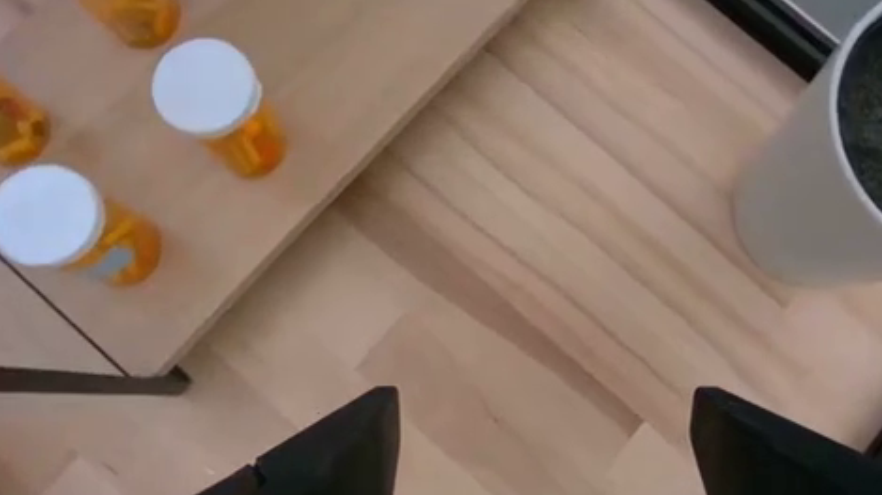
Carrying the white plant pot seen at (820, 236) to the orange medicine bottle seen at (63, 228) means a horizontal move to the left in the frame.
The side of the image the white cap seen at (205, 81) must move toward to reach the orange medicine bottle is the left.
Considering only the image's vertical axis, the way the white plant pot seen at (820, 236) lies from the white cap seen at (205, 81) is down.
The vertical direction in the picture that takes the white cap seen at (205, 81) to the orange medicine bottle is down.
